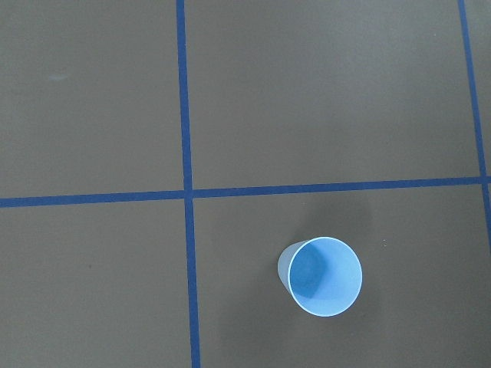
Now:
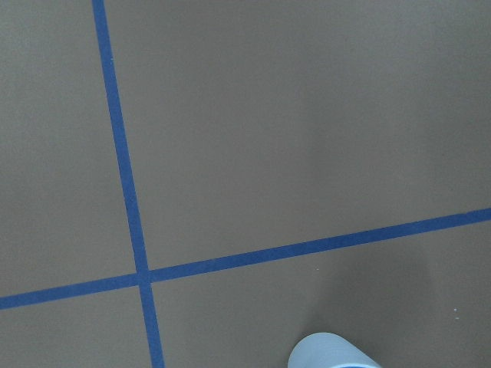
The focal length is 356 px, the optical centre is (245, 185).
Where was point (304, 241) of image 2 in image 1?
[296, 184]
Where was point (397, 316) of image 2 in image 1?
[349, 239]
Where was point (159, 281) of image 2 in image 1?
[199, 198]
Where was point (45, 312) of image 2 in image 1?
[115, 209]
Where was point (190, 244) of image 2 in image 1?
[222, 176]
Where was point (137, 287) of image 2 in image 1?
[183, 199]
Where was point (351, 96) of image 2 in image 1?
[336, 97]
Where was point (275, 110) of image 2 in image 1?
[287, 98]
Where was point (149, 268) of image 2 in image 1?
[193, 188]
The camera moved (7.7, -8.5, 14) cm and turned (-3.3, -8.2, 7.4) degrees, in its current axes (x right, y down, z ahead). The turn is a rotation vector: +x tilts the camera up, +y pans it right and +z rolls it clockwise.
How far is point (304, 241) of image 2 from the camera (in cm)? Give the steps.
In image 1: (296, 184)
Lens distortion: small
Without the rotation = (296, 184) rotated by (3.3, 8.2, -7.4) degrees = (348, 153)
Disparity in y = 153 - 241 = -88 px
Pixels from centre = 153 - 185 = -32 px
Depth = (focal length · move down - pixels from centre · move ahead) / disparity = (356 · (-8.5) - (-32) · 14) / (-88) = (-3026 - (-448)) / (-88) = -2578 / (-88) = 29.3 cm
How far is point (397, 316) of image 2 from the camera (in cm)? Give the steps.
In image 1: (349, 239)
Lens distortion: small
Without the rotation = (349, 239) rotated by (3.3, 8.2, -7.4) degrees = (411, 203)
Disparity in y = 203 - 316 = -113 px
Pixels from centre = 203 - 185 = 18 px
Depth = (focal length · move down - pixels from centre · move ahead) / disparity = (356 · (-8.5) - 18 · 14) / (-113) = (-3026 - 252) / (-113) = -3278 / (-113) = 29.0 cm
